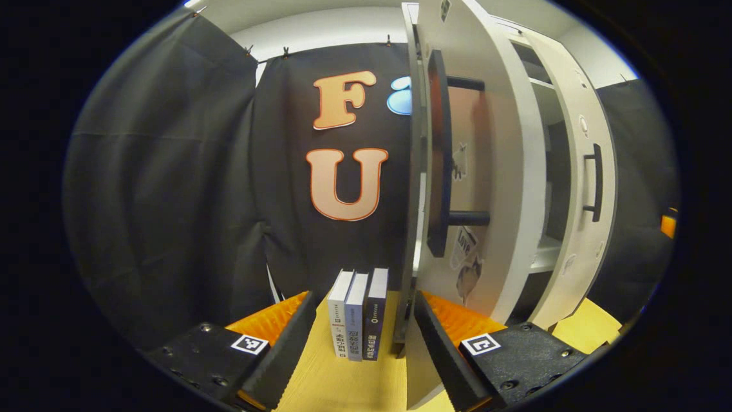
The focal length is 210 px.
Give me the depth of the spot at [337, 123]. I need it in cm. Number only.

75.4

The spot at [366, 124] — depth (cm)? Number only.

73.7

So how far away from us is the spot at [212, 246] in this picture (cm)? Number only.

55.6

